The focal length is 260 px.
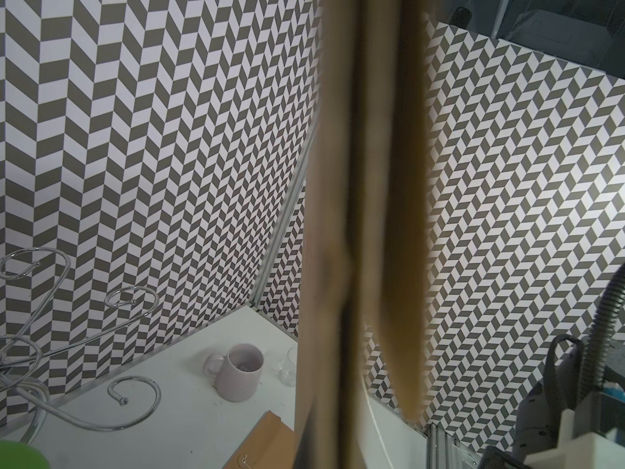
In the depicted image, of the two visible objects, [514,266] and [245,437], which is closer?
[245,437]

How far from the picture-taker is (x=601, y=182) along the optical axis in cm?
58.5

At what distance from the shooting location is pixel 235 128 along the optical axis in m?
0.58

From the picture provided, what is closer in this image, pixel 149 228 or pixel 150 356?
pixel 149 228

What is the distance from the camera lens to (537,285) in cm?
64.5

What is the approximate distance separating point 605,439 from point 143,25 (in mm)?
576

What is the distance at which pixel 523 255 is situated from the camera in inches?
25.68

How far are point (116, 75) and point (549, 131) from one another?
843 millimetres

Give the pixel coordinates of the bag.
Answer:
(343, 202)

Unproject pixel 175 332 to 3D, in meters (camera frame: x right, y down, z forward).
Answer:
(-0.365, 0.249, 0.688)

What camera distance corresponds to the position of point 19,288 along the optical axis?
37.0cm

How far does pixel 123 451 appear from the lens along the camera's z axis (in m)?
0.44

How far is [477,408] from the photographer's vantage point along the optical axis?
2.367 ft

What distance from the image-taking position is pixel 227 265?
2.508 ft

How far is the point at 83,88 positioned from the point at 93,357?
1.505 feet

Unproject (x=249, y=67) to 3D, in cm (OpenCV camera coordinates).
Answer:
(-12.3, -30.8, 54.4)

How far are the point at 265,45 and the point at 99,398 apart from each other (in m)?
0.74
